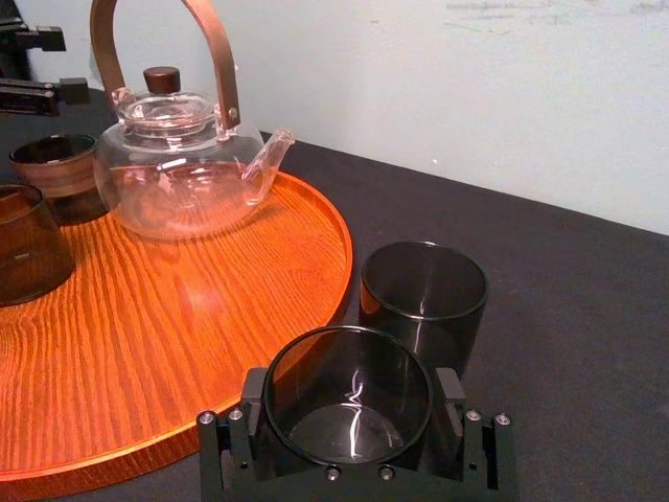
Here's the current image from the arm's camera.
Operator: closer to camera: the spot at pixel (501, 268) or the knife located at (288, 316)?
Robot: Can't see any knife.
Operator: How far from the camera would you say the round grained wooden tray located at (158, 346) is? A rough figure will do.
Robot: About 253 mm.
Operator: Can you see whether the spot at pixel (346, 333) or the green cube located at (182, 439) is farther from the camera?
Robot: Not visible.
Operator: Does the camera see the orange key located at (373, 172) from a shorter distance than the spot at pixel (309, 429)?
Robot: No orange key visible.
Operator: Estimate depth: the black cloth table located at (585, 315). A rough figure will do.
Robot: About 278 mm.
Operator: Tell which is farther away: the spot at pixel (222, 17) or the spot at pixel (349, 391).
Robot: The spot at pixel (222, 17).
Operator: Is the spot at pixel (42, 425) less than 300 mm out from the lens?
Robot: Yes.
